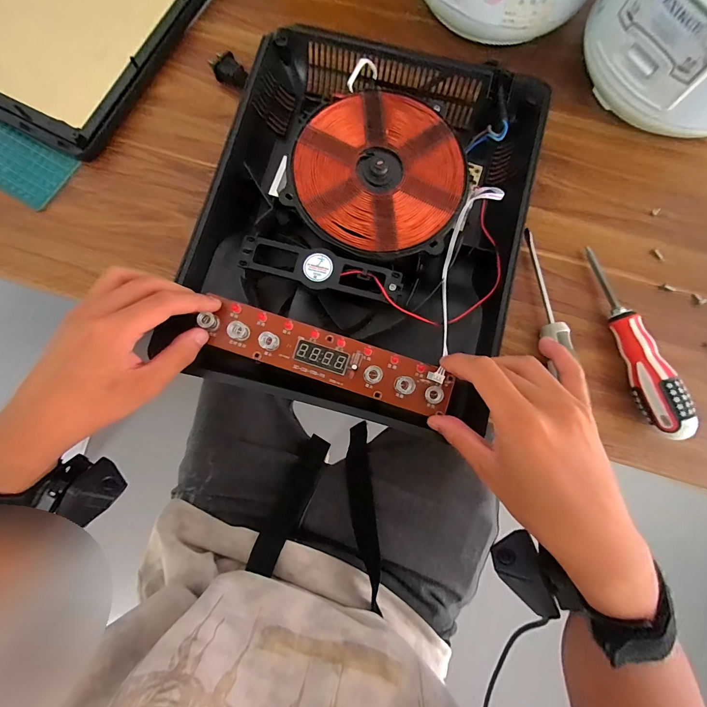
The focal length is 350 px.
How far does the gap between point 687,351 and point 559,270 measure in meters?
0.144

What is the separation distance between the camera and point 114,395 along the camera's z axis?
22.7cm

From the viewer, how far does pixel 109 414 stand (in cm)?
23.1

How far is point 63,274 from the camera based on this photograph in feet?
1.154

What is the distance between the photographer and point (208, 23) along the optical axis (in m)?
0.385

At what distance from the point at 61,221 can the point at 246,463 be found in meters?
0.341

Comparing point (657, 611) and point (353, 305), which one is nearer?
point (657, 611)

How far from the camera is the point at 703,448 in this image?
0.322 metres

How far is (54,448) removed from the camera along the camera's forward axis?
0.226m

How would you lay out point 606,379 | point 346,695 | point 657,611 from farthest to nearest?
point 606,379
point 346,695
point 657,611

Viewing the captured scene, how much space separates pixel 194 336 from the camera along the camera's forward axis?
0.264m

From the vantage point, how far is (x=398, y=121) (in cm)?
31.2

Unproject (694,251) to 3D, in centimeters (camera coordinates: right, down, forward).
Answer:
(34.3, -10.3, 35.0)

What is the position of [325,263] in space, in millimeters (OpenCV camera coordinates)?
(-24, -77, 298)

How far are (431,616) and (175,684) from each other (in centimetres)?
30.0

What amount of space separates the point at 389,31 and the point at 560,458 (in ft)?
1.596

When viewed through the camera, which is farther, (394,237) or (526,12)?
(526,12)

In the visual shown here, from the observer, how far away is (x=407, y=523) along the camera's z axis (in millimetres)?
459

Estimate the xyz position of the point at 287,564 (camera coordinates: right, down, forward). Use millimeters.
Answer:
(-74, 237, 392)

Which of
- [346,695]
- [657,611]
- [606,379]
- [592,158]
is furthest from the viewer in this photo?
[592,158]

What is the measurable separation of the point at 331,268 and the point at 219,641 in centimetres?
30.0

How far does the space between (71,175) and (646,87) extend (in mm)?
567

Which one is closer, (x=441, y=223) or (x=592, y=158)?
(x=441, y=223)
